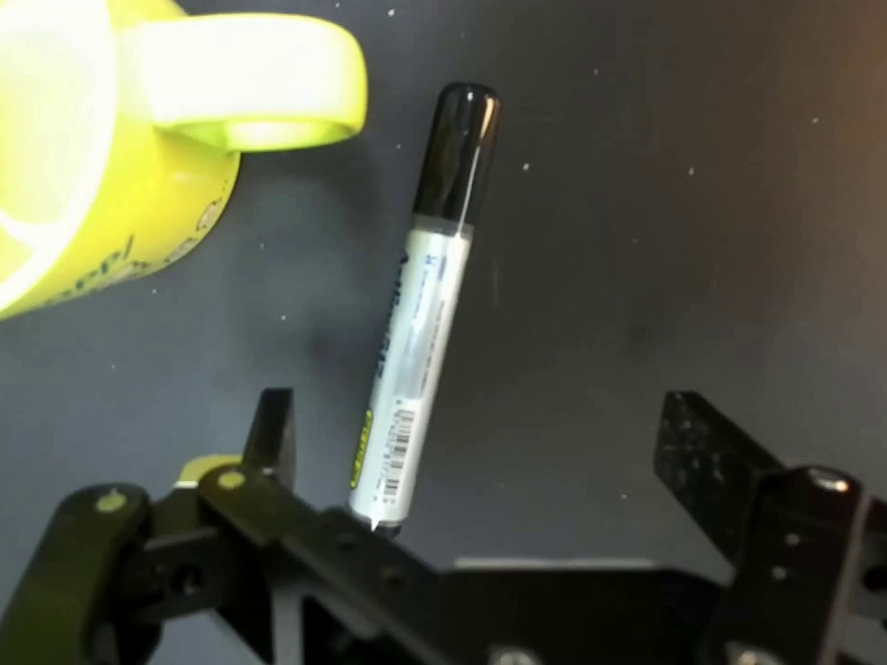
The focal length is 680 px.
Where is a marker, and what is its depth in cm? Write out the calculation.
Position in the image: (458, 151)
Edge pixels: (391, 299), (452, 314)
Span in the image = sqrt((452 - 391)^2 + (314 - 299)^2) = 63 px
Real span: about 1.7 cm
Distance = focal length * real span / span in the image = 680 * 1.7 / 63 = 18.3 cm
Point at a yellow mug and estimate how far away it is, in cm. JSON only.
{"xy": [3, 137], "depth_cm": 18.8}
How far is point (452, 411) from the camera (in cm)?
20.9
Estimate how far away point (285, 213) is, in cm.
20.0
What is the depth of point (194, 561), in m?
0.11
